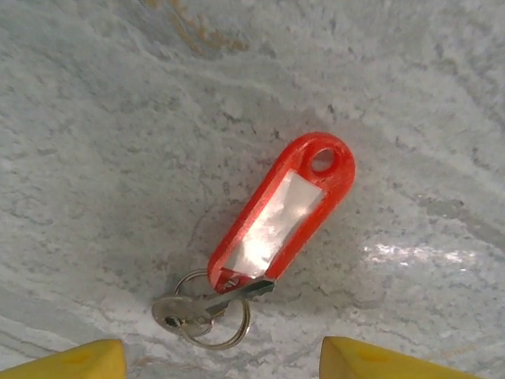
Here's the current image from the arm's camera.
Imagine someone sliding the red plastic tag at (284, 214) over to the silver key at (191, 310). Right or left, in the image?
Left.
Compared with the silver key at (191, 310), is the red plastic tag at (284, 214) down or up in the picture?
Up.
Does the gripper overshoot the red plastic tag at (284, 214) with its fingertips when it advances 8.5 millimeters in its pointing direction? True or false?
False.
